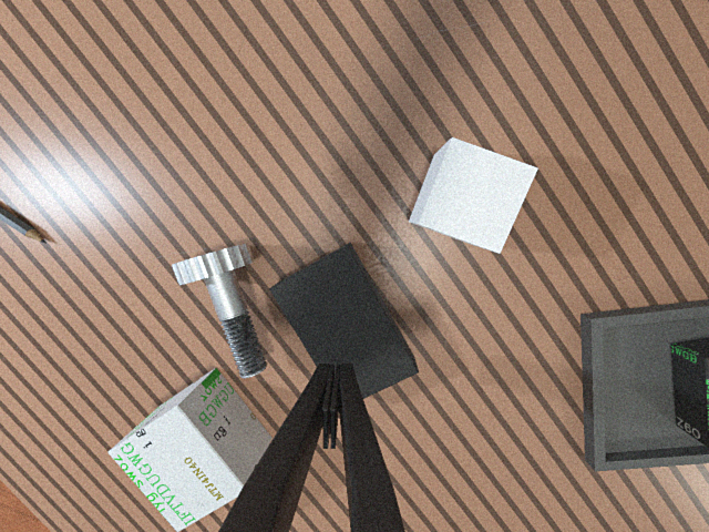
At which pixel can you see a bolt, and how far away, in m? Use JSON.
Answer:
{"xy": [228, 302], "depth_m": 0.198}

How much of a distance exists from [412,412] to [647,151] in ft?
0.786

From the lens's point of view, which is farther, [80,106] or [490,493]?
[490,493]

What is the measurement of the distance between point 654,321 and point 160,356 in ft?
1.172

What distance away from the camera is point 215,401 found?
0.723ft

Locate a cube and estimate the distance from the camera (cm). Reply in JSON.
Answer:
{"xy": [472, 194], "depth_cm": 16.3}

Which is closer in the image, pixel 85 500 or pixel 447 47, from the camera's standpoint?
pixel 447 47

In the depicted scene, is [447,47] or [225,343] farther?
[225,343]

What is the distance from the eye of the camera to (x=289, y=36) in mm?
199

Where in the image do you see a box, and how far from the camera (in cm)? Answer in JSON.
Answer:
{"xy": [346, 320], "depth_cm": 20.3}

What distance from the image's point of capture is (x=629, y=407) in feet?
0.734

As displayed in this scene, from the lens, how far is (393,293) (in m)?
0.223

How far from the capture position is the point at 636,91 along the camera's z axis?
0.632 feet

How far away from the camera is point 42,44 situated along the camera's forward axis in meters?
0.210

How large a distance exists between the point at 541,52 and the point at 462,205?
0.394ft

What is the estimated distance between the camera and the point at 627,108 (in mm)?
194

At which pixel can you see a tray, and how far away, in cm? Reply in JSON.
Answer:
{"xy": [637, 386], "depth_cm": 22.1}

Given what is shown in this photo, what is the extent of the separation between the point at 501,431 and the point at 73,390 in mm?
346

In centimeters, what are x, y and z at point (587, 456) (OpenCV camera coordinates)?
(17.6, 14.3, 23.2)

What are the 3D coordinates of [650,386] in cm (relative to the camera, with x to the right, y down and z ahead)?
(21.2, 8.6, 22.0)

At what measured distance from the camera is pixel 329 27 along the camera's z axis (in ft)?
0.646
